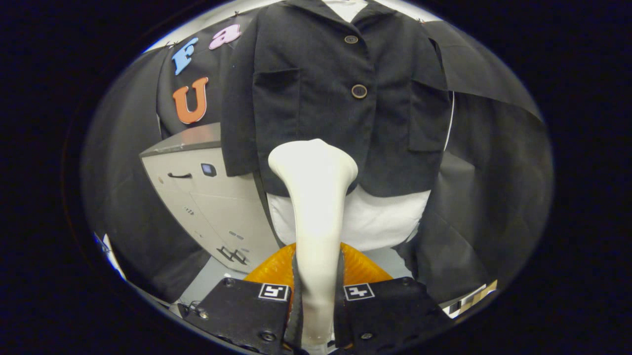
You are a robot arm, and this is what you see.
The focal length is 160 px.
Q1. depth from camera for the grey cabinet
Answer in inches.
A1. Approximately 14.8 in.

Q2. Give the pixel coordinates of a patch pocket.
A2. (276, 103)

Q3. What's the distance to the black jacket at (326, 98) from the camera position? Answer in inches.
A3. Approximately 8.7 in.

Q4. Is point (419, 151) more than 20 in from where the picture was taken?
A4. No.

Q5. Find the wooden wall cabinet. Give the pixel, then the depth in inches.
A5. Wooden wall cabinet not found.

